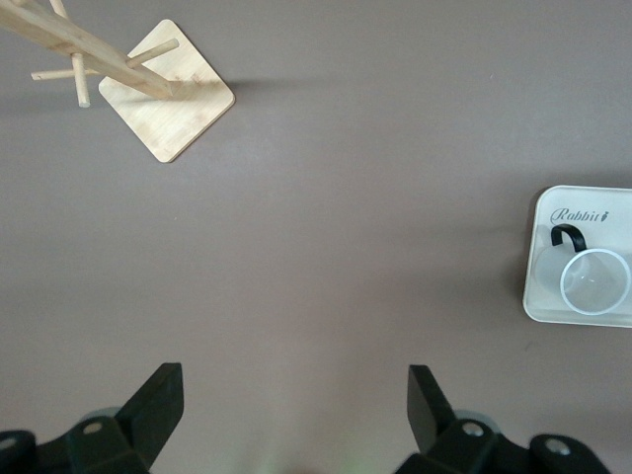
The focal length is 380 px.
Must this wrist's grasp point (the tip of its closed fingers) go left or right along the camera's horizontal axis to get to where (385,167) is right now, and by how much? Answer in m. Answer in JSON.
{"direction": "right", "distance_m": 0.116}

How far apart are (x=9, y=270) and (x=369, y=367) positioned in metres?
0.648

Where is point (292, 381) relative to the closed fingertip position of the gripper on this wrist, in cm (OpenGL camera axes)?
(-3.6, -18.3, -50.3)

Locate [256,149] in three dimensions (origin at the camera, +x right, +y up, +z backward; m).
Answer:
(-0.100, 0.146, -0.611)

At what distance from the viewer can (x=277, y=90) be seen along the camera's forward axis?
0.596 metres

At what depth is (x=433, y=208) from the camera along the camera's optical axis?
24.11 inches

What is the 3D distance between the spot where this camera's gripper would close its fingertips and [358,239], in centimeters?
47.1

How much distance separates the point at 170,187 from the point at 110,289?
0.211 m

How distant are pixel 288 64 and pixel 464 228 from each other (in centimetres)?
37.9

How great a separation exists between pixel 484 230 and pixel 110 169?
619 mm

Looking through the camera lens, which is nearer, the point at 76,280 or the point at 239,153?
the point at 239,153

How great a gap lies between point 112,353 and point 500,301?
67.6cm

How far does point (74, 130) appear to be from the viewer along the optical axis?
2.032 ft

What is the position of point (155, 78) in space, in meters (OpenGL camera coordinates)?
(-0.231, 0.230, -0.536)

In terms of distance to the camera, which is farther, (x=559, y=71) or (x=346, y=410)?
(x=346, y=410)

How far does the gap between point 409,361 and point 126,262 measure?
0.511m

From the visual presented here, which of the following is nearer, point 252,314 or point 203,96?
point 203,96

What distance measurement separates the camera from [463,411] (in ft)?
2.168

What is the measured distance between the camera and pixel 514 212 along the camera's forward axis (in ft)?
1.994

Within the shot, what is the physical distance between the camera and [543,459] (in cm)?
9.1

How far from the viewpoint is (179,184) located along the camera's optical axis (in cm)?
62.5

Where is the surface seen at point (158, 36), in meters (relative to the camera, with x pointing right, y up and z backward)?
(-0.247, 0.316, -0.584)

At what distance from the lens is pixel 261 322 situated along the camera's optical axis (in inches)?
25.75

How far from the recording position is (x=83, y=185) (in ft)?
2.074

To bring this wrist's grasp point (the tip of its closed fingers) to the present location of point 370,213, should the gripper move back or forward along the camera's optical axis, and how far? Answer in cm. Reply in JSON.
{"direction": "forward", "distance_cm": 45.4}
